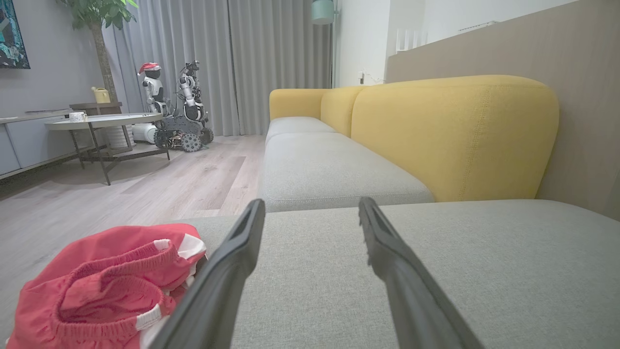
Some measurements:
depth reading for the round table @ [104, 120] (metres): 1.61
depth reading for the garment @ [97, 286] (metres): 0.20
depth reading for point [360, 260] (metres): 0.36
